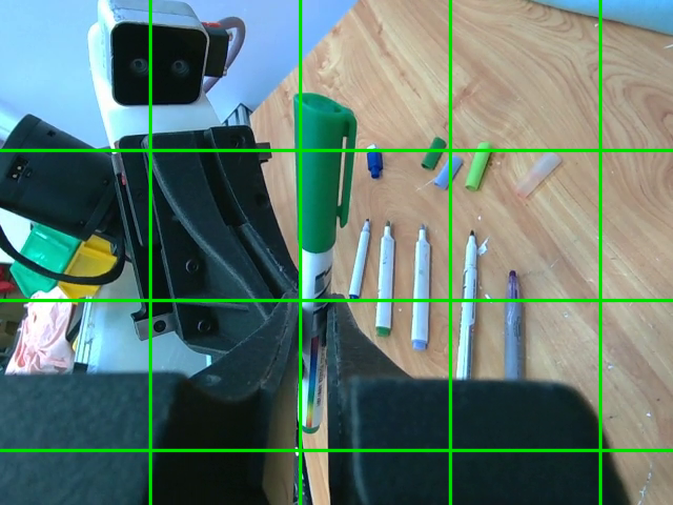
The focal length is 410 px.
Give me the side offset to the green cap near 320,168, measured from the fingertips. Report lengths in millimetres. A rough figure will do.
3 mm to the right

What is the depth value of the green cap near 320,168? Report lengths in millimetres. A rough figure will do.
Around 99 mm

